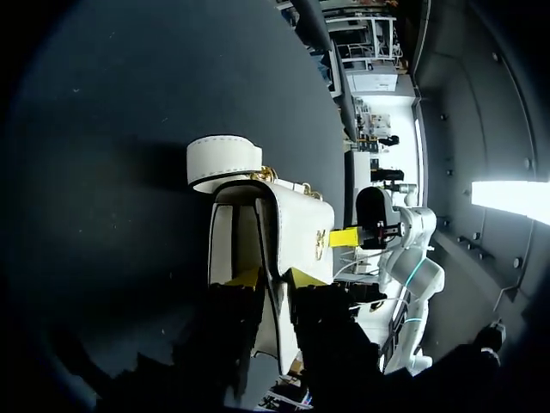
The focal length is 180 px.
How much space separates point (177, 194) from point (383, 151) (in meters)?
5.73

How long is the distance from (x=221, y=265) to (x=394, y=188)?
1.93 meters

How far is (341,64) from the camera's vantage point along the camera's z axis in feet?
4.25

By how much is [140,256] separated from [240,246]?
0.197 feet

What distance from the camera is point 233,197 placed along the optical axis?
0.345 ft

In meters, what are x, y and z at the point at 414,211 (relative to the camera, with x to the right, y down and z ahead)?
(0.322, 0.015, 0.328)

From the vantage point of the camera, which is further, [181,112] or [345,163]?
[345,163]

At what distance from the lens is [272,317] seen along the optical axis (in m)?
0.10

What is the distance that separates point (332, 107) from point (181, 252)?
2.034ft

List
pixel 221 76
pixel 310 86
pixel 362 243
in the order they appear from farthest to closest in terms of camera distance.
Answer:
pixel 310 86, pixel 362 243, pixel 221 76

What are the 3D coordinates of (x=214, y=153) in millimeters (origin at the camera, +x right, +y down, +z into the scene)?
(-26, -22, 74)

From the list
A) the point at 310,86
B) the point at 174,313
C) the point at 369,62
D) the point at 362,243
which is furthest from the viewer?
the point at 369,62

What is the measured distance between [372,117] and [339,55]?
419.2cm

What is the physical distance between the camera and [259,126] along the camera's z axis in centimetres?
16.5

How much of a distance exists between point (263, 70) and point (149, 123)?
0.15 m

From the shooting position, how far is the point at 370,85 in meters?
3.73

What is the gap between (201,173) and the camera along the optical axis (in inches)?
2.92

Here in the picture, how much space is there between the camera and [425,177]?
12.858ft

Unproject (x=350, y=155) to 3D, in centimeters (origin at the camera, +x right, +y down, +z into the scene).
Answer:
(66.5, -43.5, 146.7)

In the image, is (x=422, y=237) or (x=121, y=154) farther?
(x=422, y=237)

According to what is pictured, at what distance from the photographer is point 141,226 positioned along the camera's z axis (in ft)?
0.24

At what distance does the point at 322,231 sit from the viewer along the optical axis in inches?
7.53

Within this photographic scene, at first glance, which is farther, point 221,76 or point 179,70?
point 221,76
